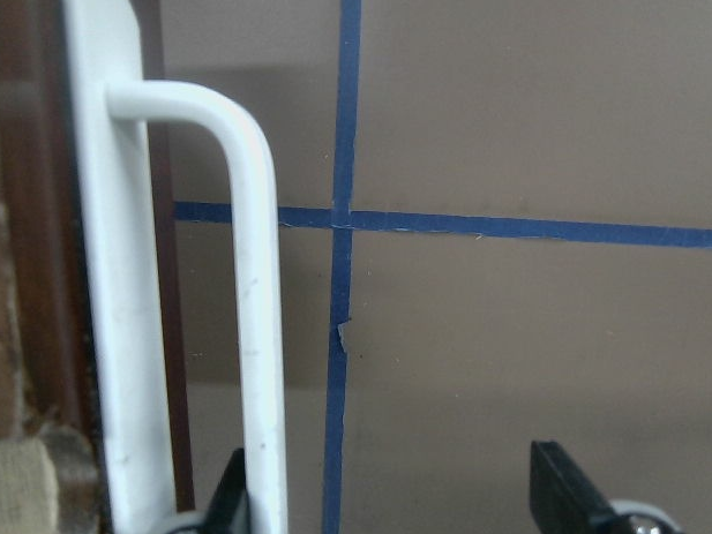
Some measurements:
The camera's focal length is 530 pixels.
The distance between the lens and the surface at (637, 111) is 0.259 m.
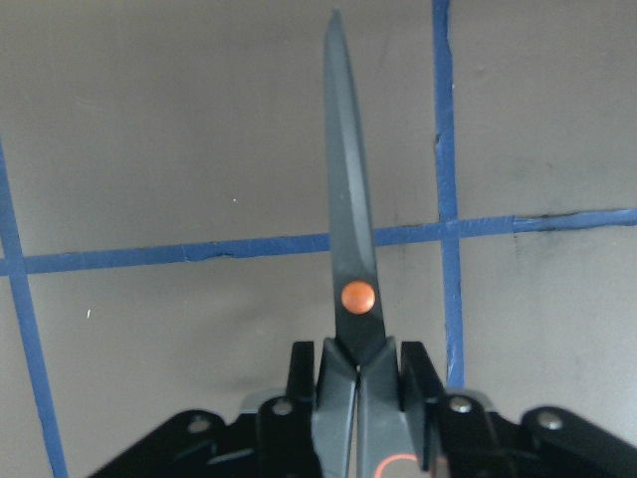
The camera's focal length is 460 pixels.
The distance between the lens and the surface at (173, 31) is 0.233 m.
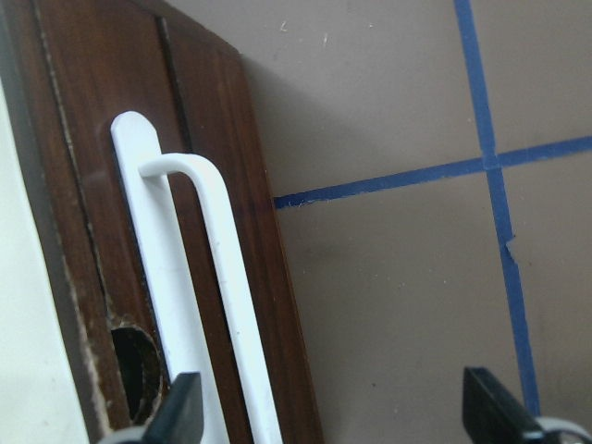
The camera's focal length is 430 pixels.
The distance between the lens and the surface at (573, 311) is 0.285 m.
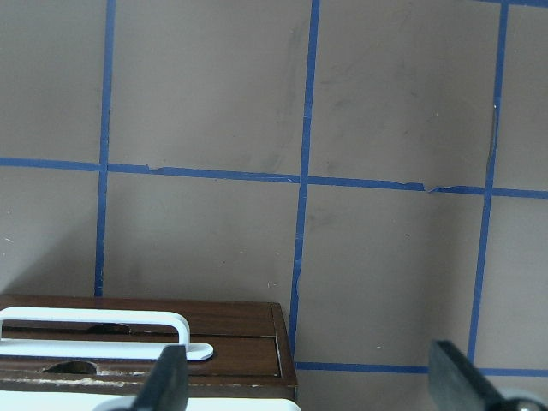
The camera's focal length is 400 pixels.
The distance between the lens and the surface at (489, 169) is 0.502 m.
